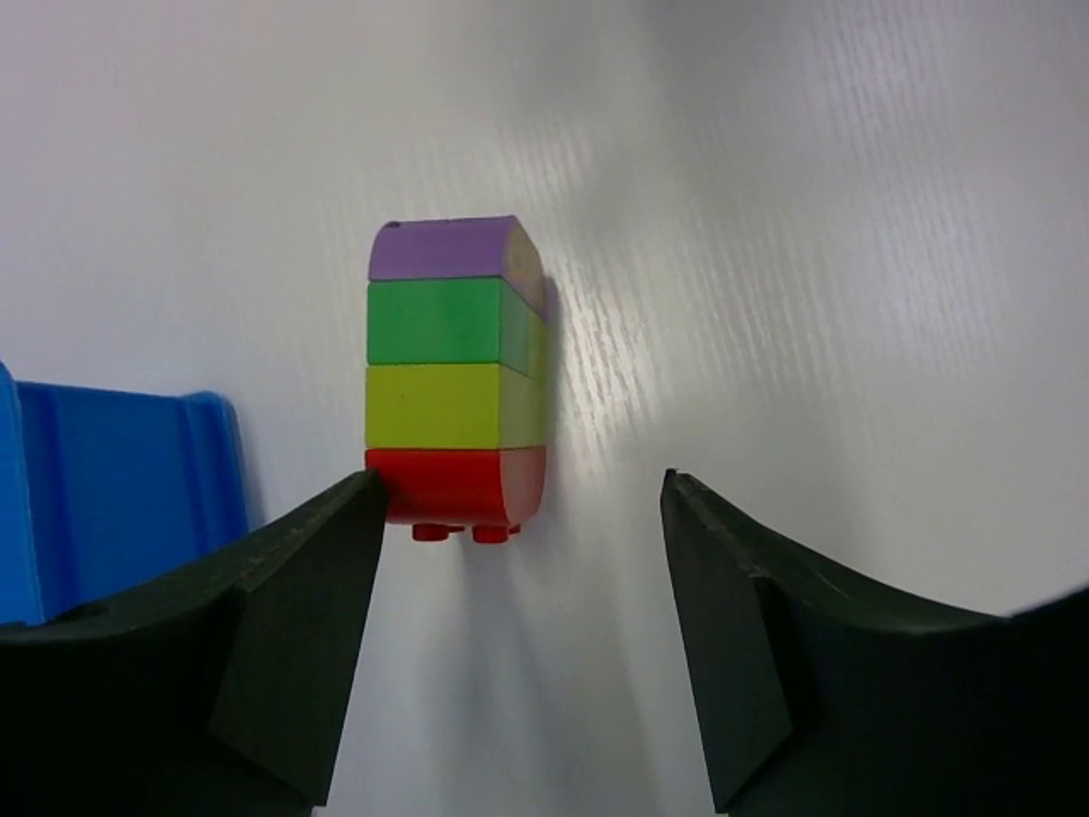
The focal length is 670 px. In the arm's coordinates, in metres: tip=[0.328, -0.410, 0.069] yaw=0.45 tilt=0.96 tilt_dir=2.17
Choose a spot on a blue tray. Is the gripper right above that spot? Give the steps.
Blue tray: pixel (119, 480)
Spot straight below the gripper: (530, 490)
Gap right in the picture ≈ -0.108 m
Gap up in the picture ≈ 0.002 m
Picture right, in the arm's axes = (cos(yaw), sin(yaw)) = (cos(0.45), sin(0.45)) = (0.900, 0.435)
Picture up, in the arm's axes = (-sin(yaw), cos(yaw)) = (-0.435, 0.900)
Move = gap right * picture right + gap up * picture up = -0.108 * (0.900, 0.435) + 0.002 * (-0.435, 0.900) = (-0.098, -0.045) m
Goal = tip + move = (0.328, -0.410) + (-0.098, -0.045) = (0.230, -0.455) m
Length of the move = sqrt((-0.098)^2 + (-0.045)^2) = 0.108 m
Lined up (within 0.02 m)? 0.108 >= 0.02, so no
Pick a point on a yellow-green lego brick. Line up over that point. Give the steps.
Yellow-green lego brick: pixel (429, 404)
Spot straight below the gripper: (530, 490)
Gap right in the picture ≈ -0.019 m
Gap up in the picture ≈ 0.019 m
Picture right, in the arm's axes = (cos(yaw), sin(yaw)) = (cos(0.45), sin(0.45)) = (0.900, 0.435)
Picture up, in the arm's axes = (-sin(yaw), cos(yaw)) = (-0.435, 0.900)
Move = gap right * picture right + gap up * picture up = -0.019 * (0.900, 0.435) + 0.019 * (-0.435, 0.900) = (-0.025, 0.009) m
Goal = tip + move = (0.328, -0.410) + (-0.025, 0.009) = (0.303, -0.401) m
Length of the move = sqrt((-0.025)^2 + 0.009^2) = 0.027 m
Lined up to begin with (within 0.02 m)? 0.027 >= 0.02, so no
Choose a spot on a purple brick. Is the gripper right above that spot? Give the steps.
Purple brick: pixel (451, 247)
Spot straight below the gripper: (530, 490)
Gap right in the picture ≈ -0.015 m
Gap up in the picture ≈ 0.056 m
Picture right, in the arm's axes = (cos(yaw), sin(yaw)) = (cos(0.45), sin(0.45)) = (0.900, 0.435)
Picture up, in the arm's axes = (-sin(yaw), cos(yaw)) = (-0.435, 0.900)
Move = gap right * picture right + gap up * picture up = -0.015 * (0.900, 0.435) + 0.056 * (-0.435, 0.900) = (-0.038, 0.044) m
Goal = tip + move = (0.328, -0.410) + (-0.038, 0.044) = (0.290, -0.366) m
Length of the move = sqrt((-0.038)^2 + 0.044^2) = 0.058 m
Lined up (within 0.02 m)? 0.058 >= 0.02, so no
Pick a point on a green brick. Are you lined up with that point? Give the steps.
Green brick: pixel (451, 319)
Spot straight below the gripper: (530, 490)
Gap right in the picture ≈ -0.013 m
Gap up in the picture ≈ 0.039 m
Picture right, in the arm's axes = (cos(yaw), sin(yaw)) = (cos(0.45), sin(0.45)) = (0.900, 0.435)
Picture up, in the arm's axes = (-sin(yaw), cos(yaw)) = (-0.435, 0.900)
Move = gap right * picture right + gap up * picture up = -0.013 * (0.900, 0.435) + 0.039 * (-0.435, 0.900) = (-0.029, 0.029) m
Goal = tip + move = (0.328, -0.410) + (-0.029, 0.029) = (0.299, -0.381) m
Length of the move = sqrt((-0.029)^2 + 0.029^2) = 0.041 m
Lined up (within 0.02 m)? 0.041 >= 0.02, so no
